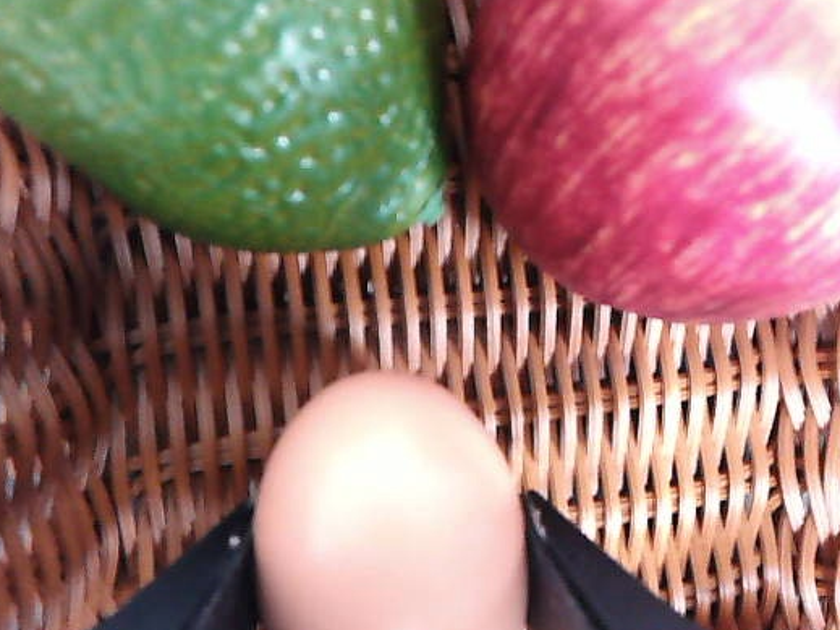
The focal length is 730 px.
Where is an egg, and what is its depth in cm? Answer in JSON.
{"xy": [389, 522], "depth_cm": 9.9}
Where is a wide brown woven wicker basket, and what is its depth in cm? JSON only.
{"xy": [83, 376], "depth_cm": 12.6}
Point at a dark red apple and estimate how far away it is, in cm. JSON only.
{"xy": [680, 117], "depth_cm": 7.2}
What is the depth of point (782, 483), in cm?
14.7
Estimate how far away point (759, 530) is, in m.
0.151
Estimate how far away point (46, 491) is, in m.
0.118
